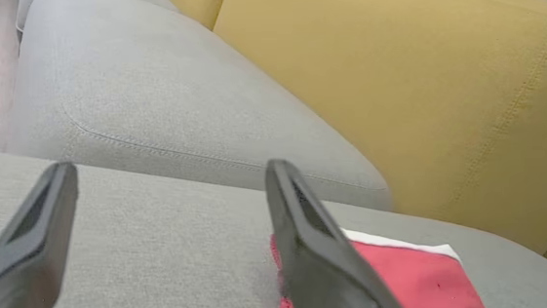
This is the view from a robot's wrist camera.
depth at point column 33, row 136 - 57 cm.
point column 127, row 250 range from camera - 29 cm.
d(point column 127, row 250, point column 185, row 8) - 168 cm.
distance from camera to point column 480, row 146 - 79 cm.
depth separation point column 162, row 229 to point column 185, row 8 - 149 cm.
